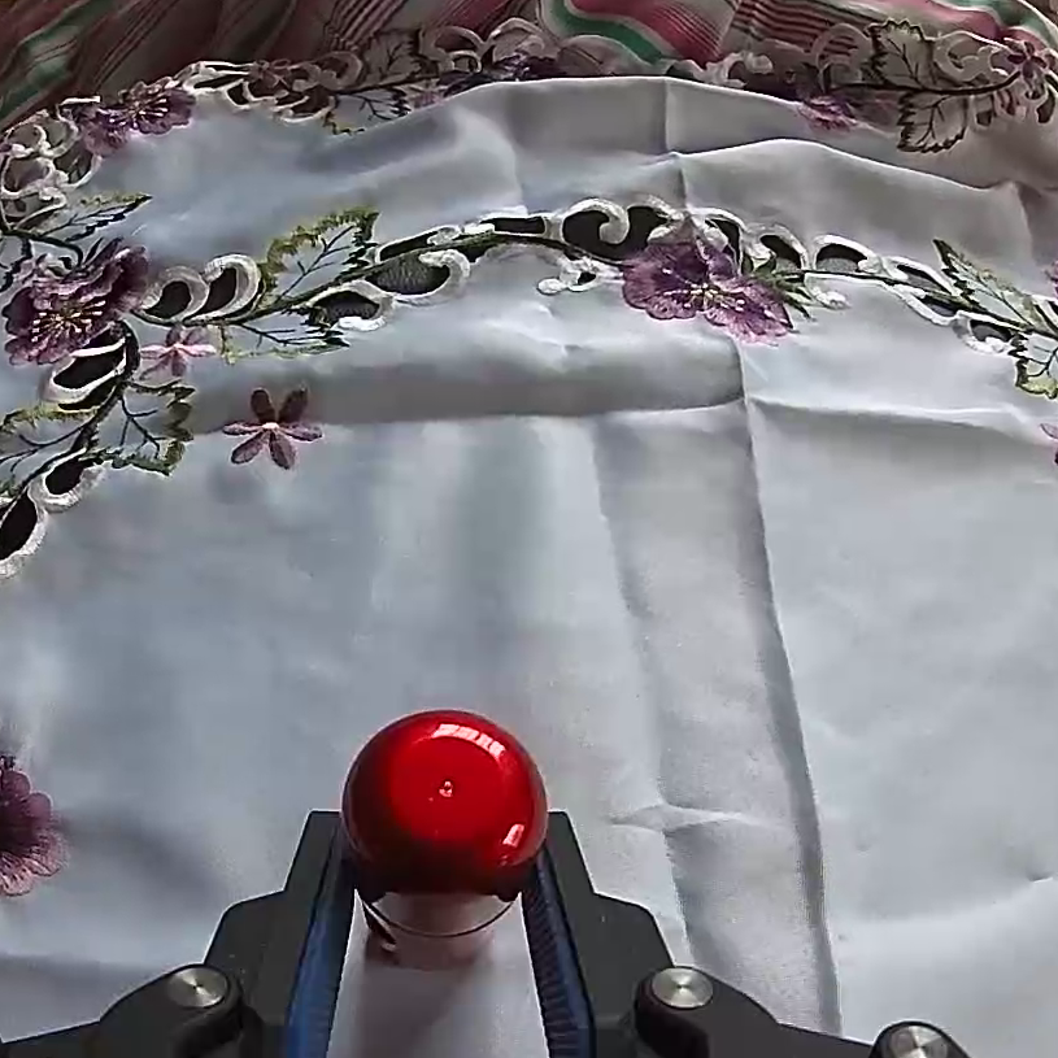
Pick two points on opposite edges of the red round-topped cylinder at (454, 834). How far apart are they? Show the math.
Actual size ≈ 2.5 cm
Endpoints: (351, 854), (546, 817)
Size in pixels = √((546 − 351)² + (854 − 817)²) = 198 px
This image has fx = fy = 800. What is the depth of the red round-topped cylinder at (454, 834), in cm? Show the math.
Distance = focal length × actual size ÷ size in pixels = 800 × 2.5 ÷ 198 = 10.1 cm
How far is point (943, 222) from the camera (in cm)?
25.7
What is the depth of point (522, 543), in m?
0.20
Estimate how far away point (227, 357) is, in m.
0.23
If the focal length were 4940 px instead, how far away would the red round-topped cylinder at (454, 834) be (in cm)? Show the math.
Distance = focal length × actual size ÷ size in pixels = 4940 × 2.5 ÷ 198 = 62.4 cm
